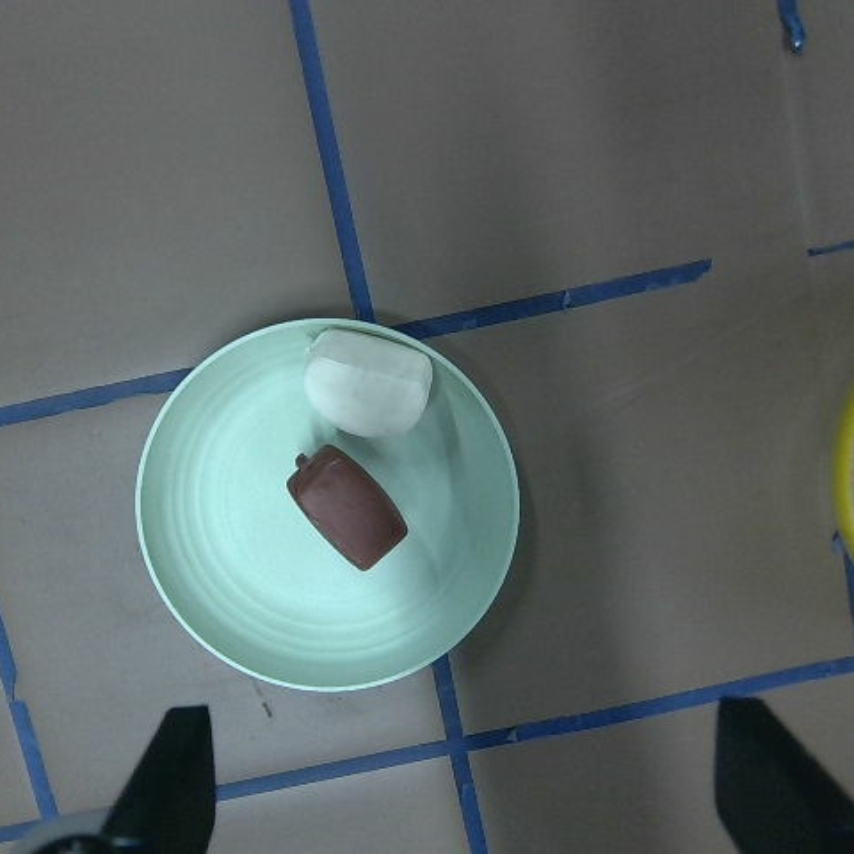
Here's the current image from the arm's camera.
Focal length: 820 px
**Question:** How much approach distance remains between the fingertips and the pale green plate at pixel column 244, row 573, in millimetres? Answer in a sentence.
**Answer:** Depth-wise, along the approach, the pale green plate at pixel column 244, row 573 lies in front of the fingers by 291 mm.

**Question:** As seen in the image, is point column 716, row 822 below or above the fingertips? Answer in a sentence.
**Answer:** In the image, point column 716, row 822 is below the fingertips.

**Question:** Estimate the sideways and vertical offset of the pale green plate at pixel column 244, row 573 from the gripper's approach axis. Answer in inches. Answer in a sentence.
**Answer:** To line the gripper up with the pale green plate at pixel column 244, row 573 in its own frame, it should move 3.8 in left and 2.2 in down.

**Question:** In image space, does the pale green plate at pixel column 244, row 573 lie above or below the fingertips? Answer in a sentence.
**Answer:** In the picture, the pale green plate at pixel column 244, row 573 is above the fingertips.

